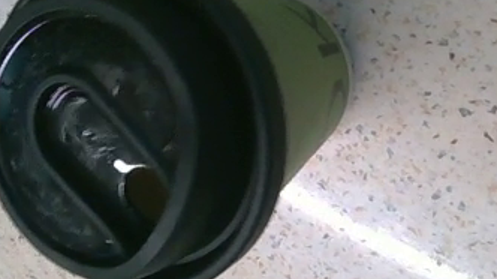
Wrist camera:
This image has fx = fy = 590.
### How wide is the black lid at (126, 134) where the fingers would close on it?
roughly 8.0 centimetres

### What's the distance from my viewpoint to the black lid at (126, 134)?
roughly 13.1 centimetres

